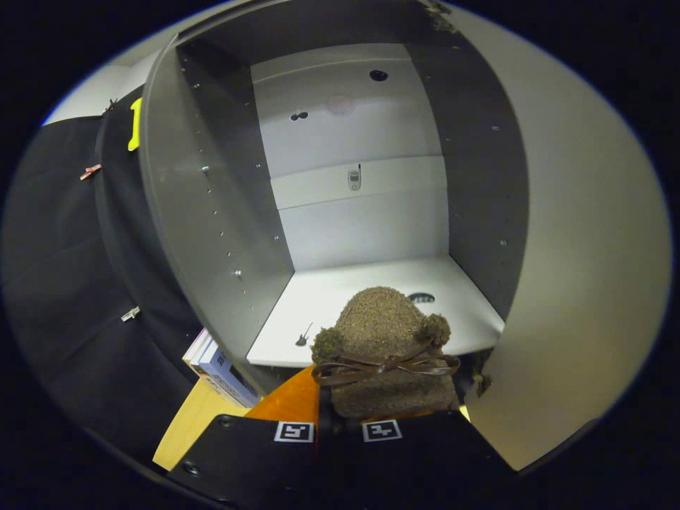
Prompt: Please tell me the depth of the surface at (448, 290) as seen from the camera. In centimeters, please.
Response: roughly 34.4 centimeters

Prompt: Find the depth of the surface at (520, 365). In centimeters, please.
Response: roughly 15.7 centimeters

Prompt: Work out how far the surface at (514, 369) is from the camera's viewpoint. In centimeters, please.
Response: roughly 16.7 centimeters

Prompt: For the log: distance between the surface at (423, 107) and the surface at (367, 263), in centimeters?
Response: roughly 39.5 centimeters

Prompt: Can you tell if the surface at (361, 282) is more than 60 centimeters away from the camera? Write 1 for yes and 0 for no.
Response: 0

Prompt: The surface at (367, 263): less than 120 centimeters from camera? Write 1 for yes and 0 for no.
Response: 1

